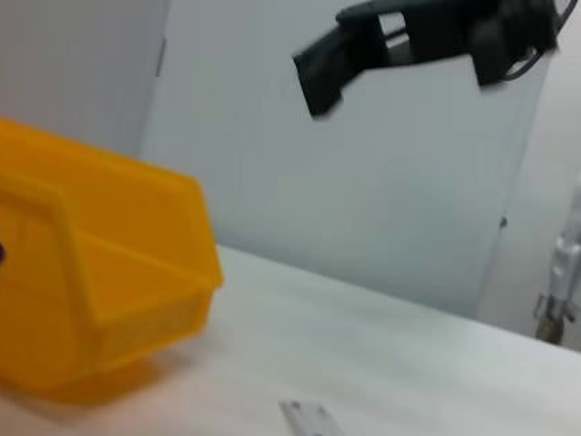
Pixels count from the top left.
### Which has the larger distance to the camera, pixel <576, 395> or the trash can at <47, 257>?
pixel <576, 395>

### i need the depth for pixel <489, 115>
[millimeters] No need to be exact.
approx. 843 millimetres

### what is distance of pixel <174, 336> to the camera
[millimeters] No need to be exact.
approx. 510 millimetres

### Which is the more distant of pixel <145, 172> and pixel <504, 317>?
pixel <504, 317>

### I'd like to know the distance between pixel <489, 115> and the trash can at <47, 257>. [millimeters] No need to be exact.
approx. 538 millimetres

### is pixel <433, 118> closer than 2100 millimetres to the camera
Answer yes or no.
yes

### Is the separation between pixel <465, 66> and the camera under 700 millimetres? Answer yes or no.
no

